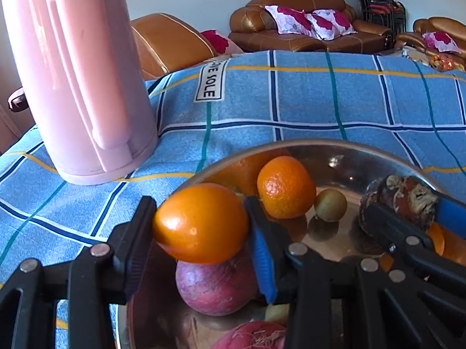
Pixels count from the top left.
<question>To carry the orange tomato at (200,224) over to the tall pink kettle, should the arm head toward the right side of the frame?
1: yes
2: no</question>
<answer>2</answer>
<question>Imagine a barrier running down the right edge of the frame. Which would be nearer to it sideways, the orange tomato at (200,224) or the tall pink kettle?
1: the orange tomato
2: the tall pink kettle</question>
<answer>1</answer>
